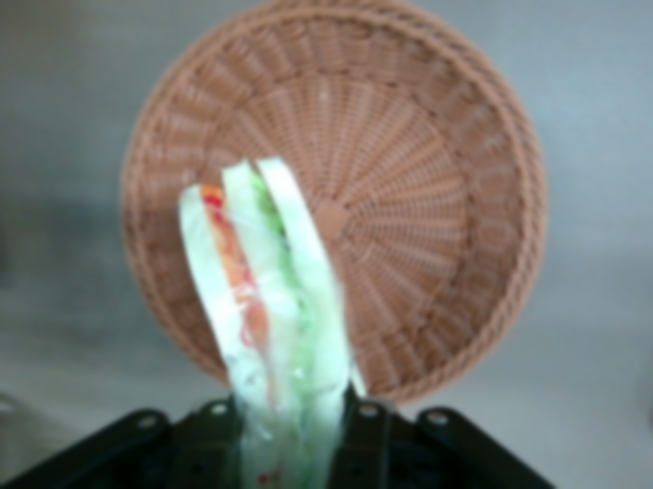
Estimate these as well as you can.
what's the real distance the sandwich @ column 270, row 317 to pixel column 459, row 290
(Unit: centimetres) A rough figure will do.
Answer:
21
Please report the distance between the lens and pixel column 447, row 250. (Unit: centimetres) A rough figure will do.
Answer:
31
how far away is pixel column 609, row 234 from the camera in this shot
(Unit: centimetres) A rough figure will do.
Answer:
31
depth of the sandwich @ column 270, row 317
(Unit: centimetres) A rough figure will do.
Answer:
13
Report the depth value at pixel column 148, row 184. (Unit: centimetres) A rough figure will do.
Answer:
28
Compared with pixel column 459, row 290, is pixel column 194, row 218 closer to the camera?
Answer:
Yes.
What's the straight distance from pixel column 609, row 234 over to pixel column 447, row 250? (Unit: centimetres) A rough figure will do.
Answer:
13
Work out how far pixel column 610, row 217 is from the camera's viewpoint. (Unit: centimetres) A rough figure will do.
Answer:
31
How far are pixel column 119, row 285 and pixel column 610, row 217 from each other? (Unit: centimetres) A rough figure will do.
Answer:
41
